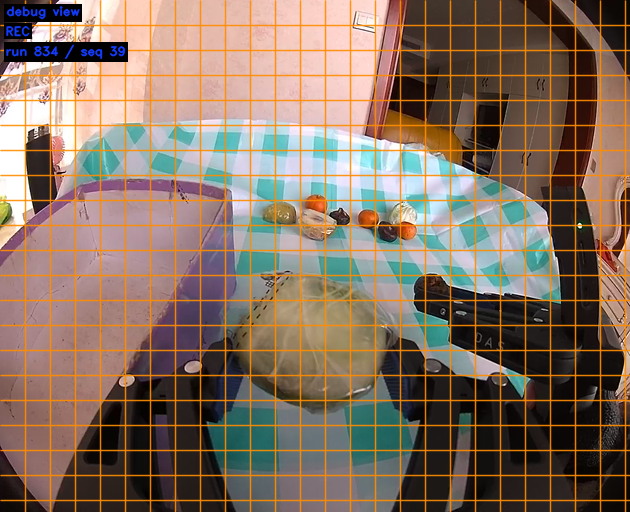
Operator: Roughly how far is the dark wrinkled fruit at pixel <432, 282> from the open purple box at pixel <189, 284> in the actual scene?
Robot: 19.1 cm.
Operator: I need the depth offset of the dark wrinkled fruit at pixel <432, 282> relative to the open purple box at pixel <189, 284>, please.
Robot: 7.1 cm.
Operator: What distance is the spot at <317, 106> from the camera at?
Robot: 78.3 cm.
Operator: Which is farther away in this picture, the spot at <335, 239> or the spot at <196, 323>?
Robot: The spot at <335, 239>.
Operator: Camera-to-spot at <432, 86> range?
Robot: 330.8 cm.
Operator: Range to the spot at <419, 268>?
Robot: 38.2 cm.
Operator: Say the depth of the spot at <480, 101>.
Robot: 215.5 cm.
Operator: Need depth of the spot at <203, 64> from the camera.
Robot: 65.5 cm.
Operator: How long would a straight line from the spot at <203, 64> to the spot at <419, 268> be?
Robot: 103.7 cm.
